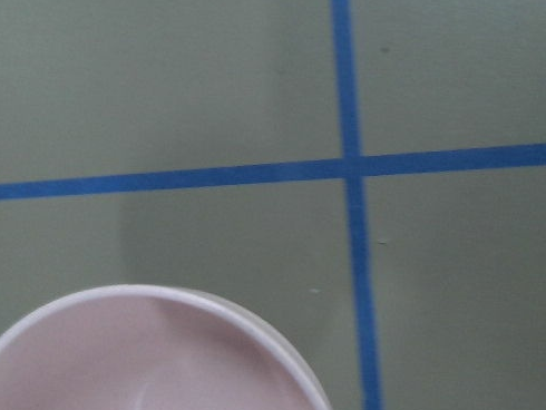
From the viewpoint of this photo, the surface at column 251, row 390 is 20.1 centimetres away.
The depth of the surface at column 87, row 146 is 30.7 centimetres.
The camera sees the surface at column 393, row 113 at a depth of 25.0 centimetres.
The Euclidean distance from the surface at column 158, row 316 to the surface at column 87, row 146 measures 15.1 centimetres.
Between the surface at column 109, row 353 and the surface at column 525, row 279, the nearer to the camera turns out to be the surface at column 109, row 353.
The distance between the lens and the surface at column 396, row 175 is 25.0 centimetres.
